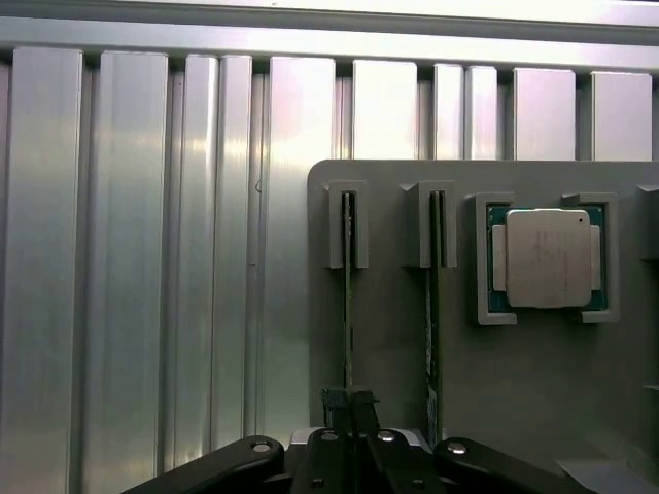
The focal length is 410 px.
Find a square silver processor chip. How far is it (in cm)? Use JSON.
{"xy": [548, 241], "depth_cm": 17.5}
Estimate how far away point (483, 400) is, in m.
0.18
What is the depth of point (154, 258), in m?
0.19
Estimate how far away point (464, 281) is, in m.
0.18
